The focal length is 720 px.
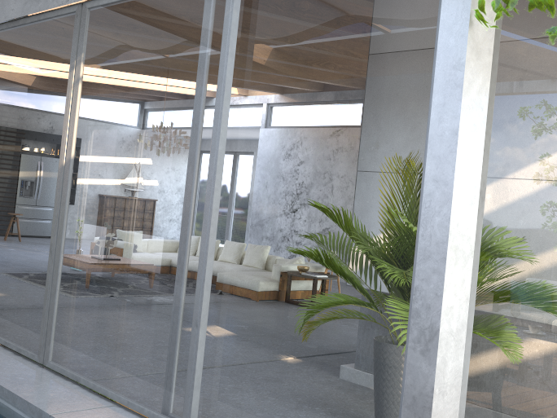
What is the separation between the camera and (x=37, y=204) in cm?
576

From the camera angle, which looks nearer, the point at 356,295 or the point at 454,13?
the point at 454,13

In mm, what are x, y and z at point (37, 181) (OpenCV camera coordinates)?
(-1899, -221, 5795)

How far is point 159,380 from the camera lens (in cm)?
440

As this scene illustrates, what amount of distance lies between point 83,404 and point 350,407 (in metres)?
2.00

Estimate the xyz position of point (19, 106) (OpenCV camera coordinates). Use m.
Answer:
(-2.18, -0.87, 6.16)

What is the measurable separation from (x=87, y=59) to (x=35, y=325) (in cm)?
206

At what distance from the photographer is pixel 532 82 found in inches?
136

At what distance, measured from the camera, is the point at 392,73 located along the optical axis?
336 centimetres

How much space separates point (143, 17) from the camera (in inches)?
190

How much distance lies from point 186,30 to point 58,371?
2.62m

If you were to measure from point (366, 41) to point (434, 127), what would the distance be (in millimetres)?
685

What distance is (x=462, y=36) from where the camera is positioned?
2982 millimetres

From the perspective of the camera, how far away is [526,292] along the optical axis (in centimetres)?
357

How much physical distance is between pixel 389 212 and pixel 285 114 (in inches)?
35.6

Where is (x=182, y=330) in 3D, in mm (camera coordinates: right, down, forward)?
(-557, 708, 4269)

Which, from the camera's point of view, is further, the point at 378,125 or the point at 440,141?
the point at 378,125

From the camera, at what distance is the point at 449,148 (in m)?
2.99

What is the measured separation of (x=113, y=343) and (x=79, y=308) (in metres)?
0.51

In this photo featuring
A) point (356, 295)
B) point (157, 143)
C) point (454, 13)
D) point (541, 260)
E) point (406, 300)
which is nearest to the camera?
point (454, 13)

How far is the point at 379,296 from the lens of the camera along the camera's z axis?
10.9 feet

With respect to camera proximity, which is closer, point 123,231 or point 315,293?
point 315,293

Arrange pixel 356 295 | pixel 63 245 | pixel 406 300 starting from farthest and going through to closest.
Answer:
1. pixel 63 245
2. pixel 356 295
3. pixel 406 300
